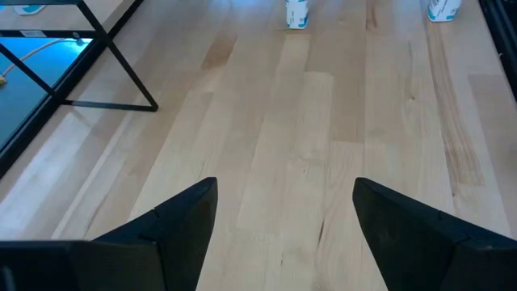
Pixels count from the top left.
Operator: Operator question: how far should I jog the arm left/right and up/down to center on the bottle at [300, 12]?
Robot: Right 6.0 cm, up 12.4 cm.
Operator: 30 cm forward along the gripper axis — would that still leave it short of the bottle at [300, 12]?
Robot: Yes.
